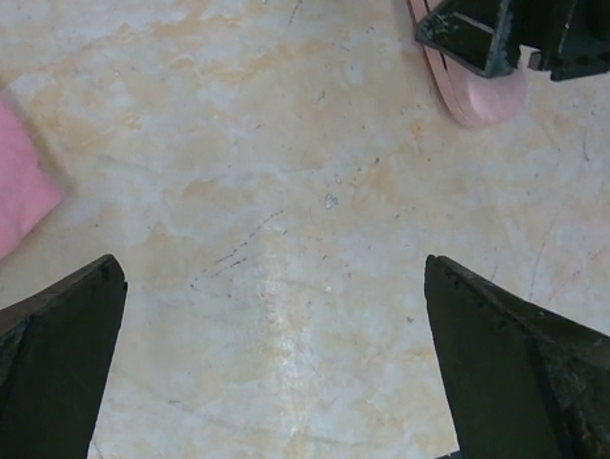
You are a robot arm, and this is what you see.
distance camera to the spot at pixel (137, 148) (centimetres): 26.5
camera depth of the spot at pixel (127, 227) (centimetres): 25.9
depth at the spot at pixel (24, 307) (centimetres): 10.2
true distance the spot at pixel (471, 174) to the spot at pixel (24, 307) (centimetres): 31.6
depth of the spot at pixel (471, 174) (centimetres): 36.2
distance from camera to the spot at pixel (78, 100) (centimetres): 25.4
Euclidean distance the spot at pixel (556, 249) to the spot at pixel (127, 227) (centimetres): 30.5
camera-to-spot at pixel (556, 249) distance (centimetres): 39.0
